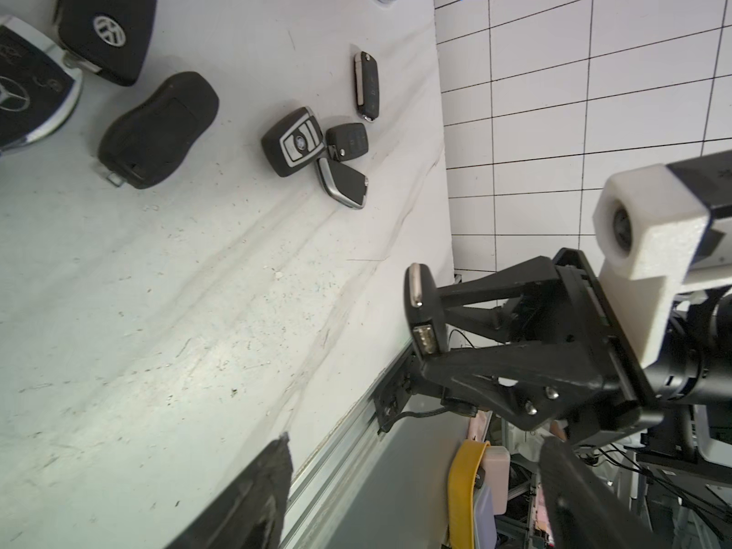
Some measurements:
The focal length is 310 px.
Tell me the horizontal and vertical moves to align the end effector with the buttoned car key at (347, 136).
6.7 centimetres left and 6.4 centimetres up

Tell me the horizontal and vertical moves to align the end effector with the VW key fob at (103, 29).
15.5 centimetres left and 12.2 centimetres up

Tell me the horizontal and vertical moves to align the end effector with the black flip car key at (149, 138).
14.6 centimetres left and 7.4 centimetres up

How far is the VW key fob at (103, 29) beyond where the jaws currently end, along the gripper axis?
~13.0 centimetres

